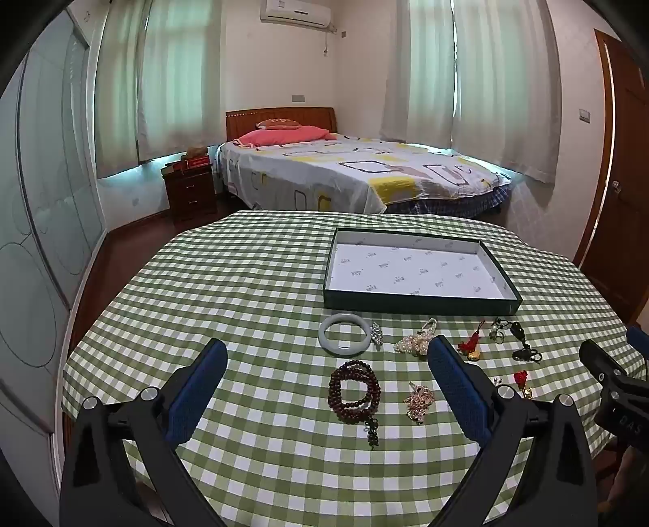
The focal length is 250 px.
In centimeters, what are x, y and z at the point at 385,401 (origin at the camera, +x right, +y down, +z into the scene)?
(6.2, 14.1, 23.8)

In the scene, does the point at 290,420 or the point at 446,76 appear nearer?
the point at 290,420

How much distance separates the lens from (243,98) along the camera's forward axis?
6.644 feet

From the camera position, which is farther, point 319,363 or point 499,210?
point 499,210

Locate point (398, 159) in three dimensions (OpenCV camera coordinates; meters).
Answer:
(0.374, -0.599, 1.202)

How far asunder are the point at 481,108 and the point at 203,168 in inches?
90.53

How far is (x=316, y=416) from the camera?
22.5 cm

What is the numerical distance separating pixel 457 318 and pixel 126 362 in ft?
1.637

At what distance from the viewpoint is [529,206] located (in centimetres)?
134.1

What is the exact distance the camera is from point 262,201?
142.5cm

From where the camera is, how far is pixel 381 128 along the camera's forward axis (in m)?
2.157

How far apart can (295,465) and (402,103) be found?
8.063 ft

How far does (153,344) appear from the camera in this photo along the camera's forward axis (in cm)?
28.7

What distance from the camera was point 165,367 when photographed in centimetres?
25.8

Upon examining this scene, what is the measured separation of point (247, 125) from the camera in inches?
84.39

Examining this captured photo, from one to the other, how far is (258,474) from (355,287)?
12.02 inches

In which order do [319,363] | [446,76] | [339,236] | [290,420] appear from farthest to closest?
[446,76]
[339,236]
[319,363]
[290,420]

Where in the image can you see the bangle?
(344, 335)
